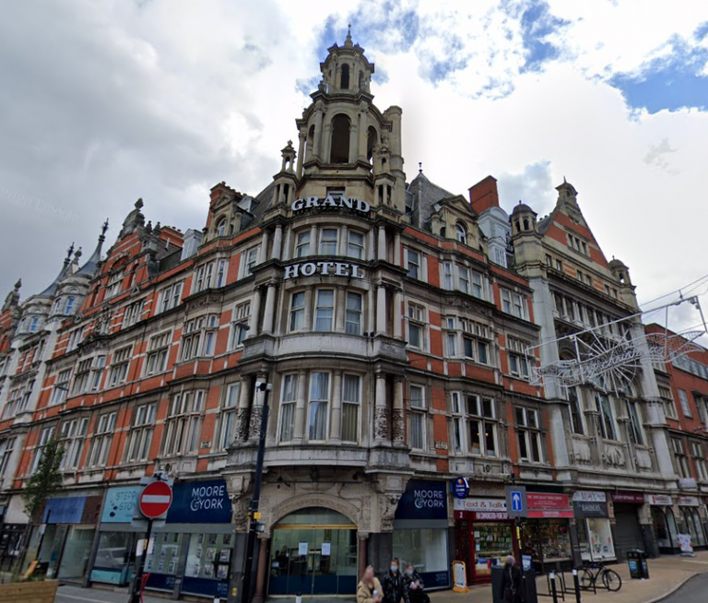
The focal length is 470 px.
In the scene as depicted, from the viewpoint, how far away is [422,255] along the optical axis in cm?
2520

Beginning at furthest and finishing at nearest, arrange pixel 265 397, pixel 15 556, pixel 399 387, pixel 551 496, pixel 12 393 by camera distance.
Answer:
pixel 12 393, pixel 15 556, pixel 551 496, pixel 399 387, pixel 265 397

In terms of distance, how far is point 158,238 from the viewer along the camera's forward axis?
118 ft

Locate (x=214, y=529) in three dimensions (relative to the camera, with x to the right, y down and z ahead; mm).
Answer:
(-5874, 9597, 19688)

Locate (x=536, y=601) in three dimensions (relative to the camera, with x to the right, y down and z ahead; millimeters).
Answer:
(5279, 8700, 13570)

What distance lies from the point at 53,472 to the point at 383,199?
2478 cm

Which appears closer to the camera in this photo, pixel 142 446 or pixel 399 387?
pixel 399 387

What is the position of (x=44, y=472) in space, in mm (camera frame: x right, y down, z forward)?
(-17893, 9893, 27078)

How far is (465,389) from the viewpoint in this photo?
75.6 ft

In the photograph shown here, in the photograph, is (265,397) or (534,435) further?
(534,435)

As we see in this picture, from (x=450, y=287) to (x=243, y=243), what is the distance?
452 inches

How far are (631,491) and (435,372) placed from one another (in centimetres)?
1655

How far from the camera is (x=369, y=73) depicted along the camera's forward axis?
2939 cm

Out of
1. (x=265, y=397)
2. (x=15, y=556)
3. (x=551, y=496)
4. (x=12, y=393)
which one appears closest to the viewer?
(x=265, y=397)

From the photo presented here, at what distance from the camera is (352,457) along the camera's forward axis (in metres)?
17.9

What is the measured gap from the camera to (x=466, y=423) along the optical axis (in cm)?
2250

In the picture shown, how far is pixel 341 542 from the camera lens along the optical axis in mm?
17953

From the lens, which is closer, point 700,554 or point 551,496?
point 551,496

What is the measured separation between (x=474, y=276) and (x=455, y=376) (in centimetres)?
671

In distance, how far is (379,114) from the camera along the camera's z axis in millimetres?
27844

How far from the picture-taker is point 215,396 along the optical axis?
23.0 meters

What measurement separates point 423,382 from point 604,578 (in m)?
10.3

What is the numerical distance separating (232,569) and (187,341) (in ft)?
39.8
